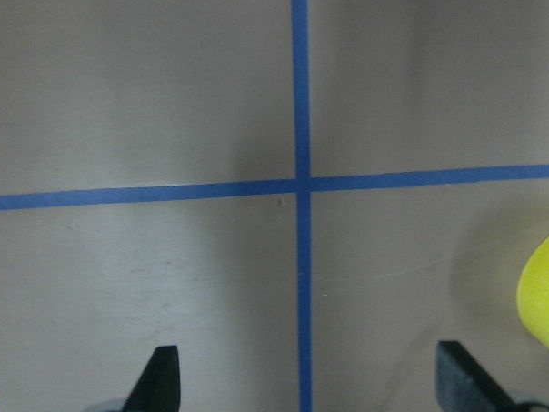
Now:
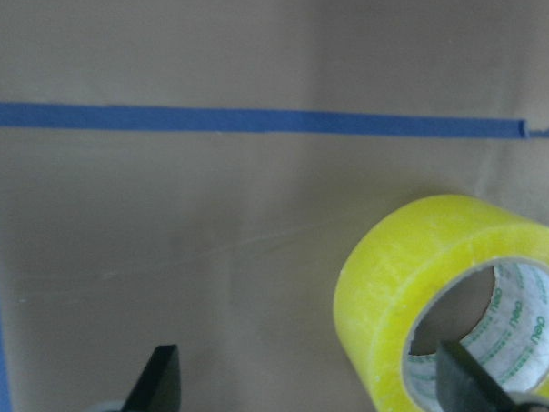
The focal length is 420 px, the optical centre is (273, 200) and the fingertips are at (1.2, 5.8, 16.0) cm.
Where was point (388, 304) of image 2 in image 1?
out of view
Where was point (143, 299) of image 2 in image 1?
[396, 291]
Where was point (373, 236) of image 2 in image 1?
[547, 246]
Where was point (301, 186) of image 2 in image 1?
[497, 215]
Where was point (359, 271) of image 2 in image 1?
[542, 269]
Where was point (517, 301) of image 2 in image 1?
out of view
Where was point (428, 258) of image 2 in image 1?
out of view
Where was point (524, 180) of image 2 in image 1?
out of view
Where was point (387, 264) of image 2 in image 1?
out of view
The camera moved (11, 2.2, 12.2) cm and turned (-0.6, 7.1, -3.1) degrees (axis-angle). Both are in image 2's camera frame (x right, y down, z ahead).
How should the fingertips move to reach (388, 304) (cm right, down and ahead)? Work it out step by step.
In image 1: out of view, so can't triangulate
Depth ~ 17.4 cm
Right of the camera = (x - centre x) * depth / focal length = (388 - 273) * 17.4 / 420 = 4.8 cm
Down from the camera = (y - centre y) * depth / focal length = (304 - 200) * 17.4 / 420 = 4.3 cm
Offset = (right, down, depth) - fingertips = (4.8, 4.3, 17.4) - (1.2, 5.8, 16.0) = (3.6, -1.5, 1.4) cm
Would closing now pinch that exact spot? maybe
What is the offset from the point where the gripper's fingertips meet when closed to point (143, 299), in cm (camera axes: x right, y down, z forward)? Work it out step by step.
In image 1: (396, 291)
Lens distortion: small
Without the rotation = (396, 291) rotated by (0.6, -7.1, 3.1) degrees = (336, 289)
Parallax in x = 336 - 143 = 193 px
Pixels from centre = 336 - 273 = 63 px
Depth = (focal length * move right - pixels from centre * move ahead) / parallax = (420 * 11 - 63 * 12.2) / 193 = (4620 - 768.6) / 193 = 3851.4 / 193 = 20.0 cm
Right of the camera = (x - centre x) * depth / focal length = (143 - 273) * 20.0 / 420 = -6.2 cm
Down from the camera = (y - centre y) * depth / focal length = (299 - 200) * 20.0 / 420 = 4.7 cm
Offset = (right, down, depth) - fingertips = (-6.2, 4.7, 20.0) - (1.2, 5.8, 16.0) = (-7.4, -1.1, 4.0) cm
Would closing now pinch that exact spot? no
